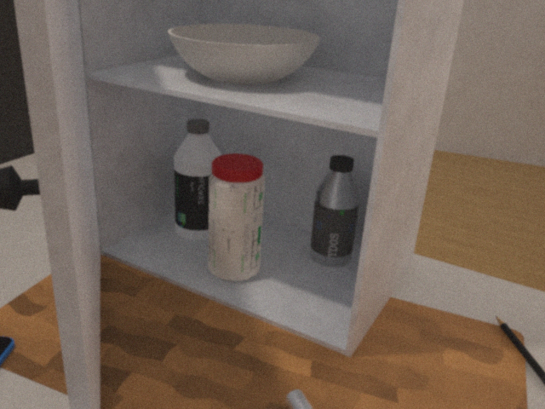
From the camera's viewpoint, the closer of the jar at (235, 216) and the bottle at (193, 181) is the jar.
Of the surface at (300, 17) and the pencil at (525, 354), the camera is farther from the surface at (300, 17).
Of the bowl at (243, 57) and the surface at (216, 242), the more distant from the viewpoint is the surface at (216, 242).
